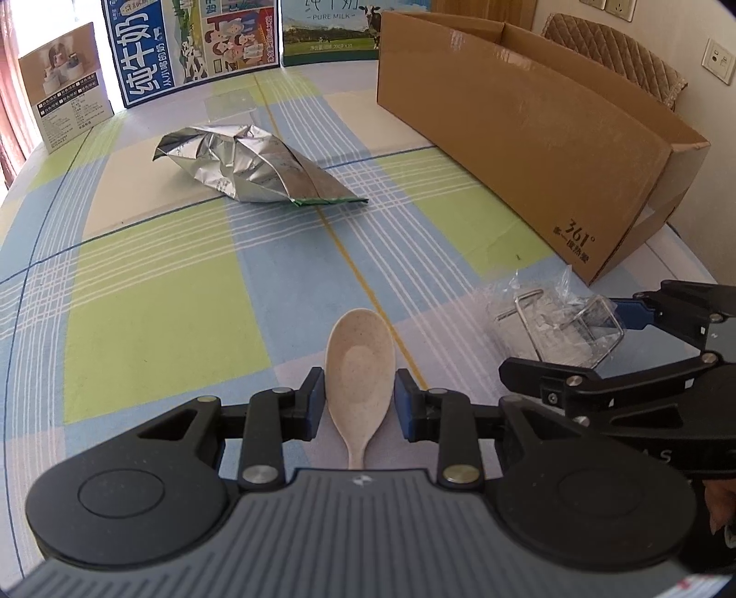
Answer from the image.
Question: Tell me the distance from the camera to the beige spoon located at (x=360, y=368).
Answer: 156 mm.

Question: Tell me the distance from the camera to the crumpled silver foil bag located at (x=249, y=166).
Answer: 229 mm.

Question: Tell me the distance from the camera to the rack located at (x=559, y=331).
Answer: 156 mm.

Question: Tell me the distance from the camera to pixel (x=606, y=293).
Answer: 219 mm.

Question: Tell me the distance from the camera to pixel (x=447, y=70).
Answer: 256 mm.

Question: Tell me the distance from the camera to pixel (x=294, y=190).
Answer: 205 mm.

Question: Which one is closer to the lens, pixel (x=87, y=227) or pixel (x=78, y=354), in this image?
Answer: Pixel (x=78, y=354).

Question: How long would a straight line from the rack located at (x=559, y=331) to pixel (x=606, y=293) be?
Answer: 111 mm.

